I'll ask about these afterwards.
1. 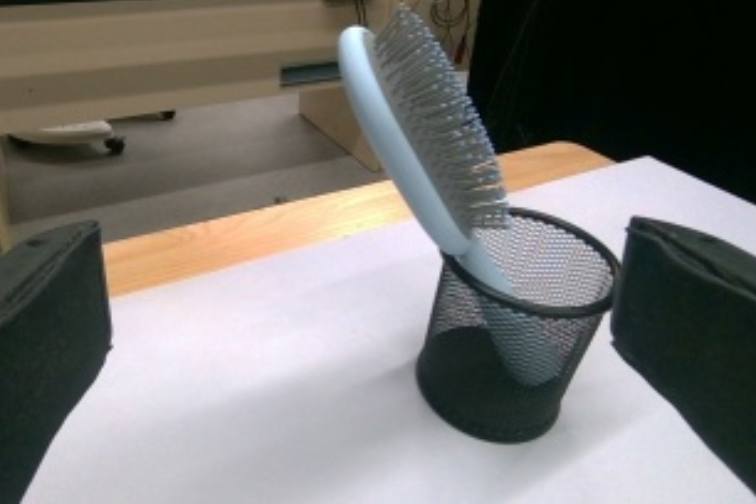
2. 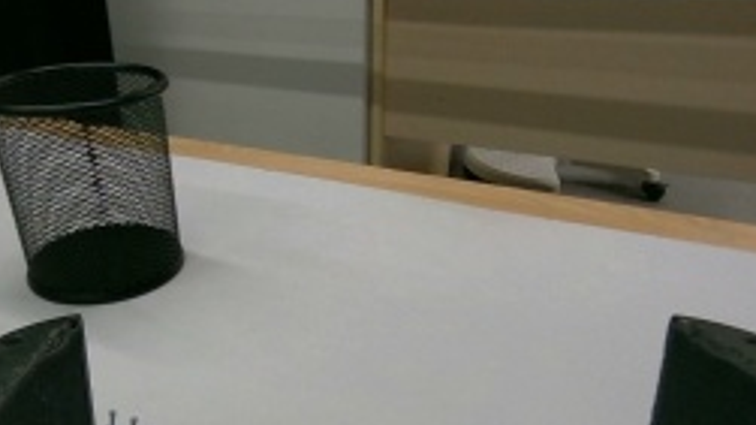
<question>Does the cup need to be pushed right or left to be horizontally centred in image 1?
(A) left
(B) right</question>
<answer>A</answer>
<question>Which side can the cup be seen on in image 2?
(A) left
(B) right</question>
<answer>A</answer>
